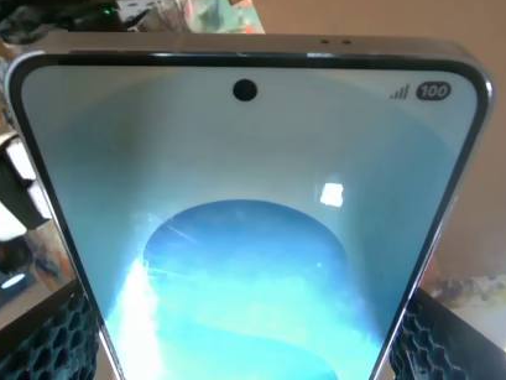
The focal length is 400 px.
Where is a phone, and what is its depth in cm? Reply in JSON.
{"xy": [250, 157], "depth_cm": 6.5}
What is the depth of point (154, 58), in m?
0.057
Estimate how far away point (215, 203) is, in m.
0.071
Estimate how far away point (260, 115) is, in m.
0.061
